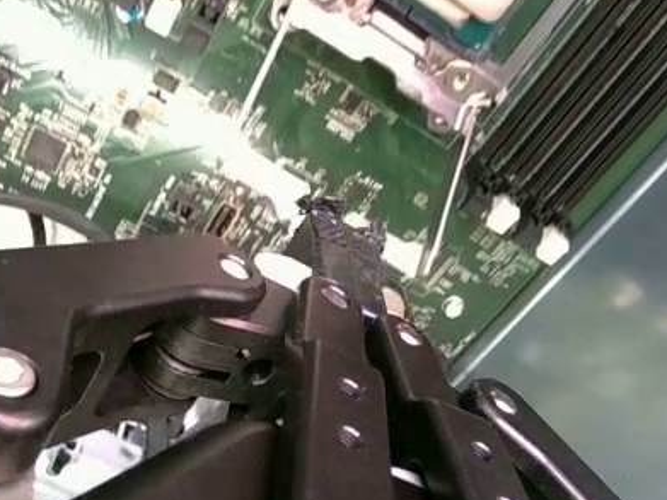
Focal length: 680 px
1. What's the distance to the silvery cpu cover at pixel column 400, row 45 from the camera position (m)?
0.197 m
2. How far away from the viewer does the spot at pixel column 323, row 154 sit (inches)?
8.5 in
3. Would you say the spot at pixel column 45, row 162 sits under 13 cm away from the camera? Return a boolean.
False
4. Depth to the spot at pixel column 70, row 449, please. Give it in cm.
16.6 cm
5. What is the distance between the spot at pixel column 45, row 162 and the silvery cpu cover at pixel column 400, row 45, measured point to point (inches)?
4.5 in
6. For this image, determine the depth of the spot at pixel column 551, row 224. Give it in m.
0.221 m
